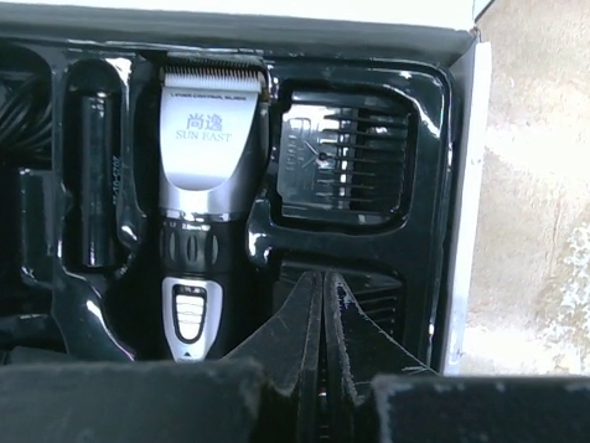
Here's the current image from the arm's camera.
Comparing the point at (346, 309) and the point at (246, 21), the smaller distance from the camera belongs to the point at (346, 309).
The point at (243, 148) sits 19 cm from the camera.
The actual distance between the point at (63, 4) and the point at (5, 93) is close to 8 cm.
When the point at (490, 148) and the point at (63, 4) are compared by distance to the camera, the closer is the point at (63, 4).
